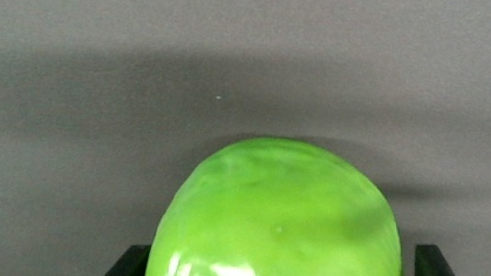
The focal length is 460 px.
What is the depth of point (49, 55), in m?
0.160
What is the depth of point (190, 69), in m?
0.160
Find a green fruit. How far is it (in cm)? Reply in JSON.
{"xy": [274, 269], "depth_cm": 11.1}
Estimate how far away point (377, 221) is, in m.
0.129
